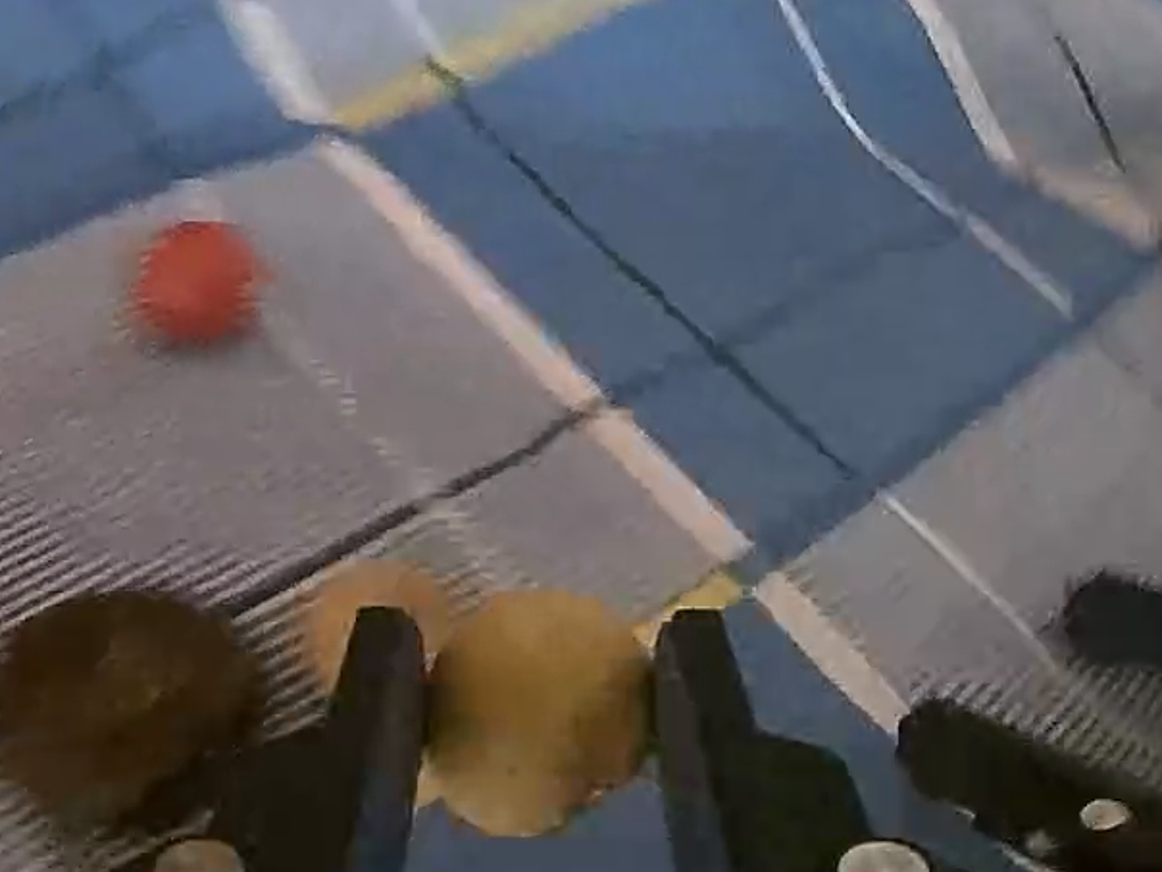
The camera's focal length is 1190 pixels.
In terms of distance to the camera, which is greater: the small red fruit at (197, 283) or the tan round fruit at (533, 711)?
small red fruit
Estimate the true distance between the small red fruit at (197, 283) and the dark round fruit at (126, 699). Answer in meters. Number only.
0.095
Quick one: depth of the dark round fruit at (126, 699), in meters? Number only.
0.174
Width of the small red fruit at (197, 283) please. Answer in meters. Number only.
0.028
